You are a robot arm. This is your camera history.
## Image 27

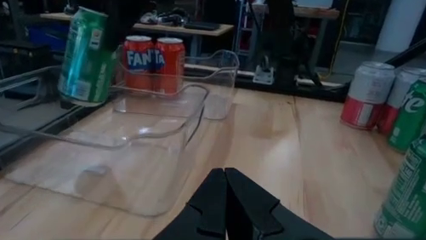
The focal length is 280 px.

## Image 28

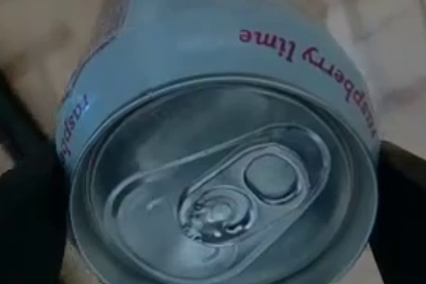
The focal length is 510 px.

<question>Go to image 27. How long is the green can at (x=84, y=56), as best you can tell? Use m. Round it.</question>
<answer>Around 0.12 metres.</answer>
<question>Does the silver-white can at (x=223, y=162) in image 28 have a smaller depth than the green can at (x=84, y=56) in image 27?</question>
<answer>Yes.</answer>
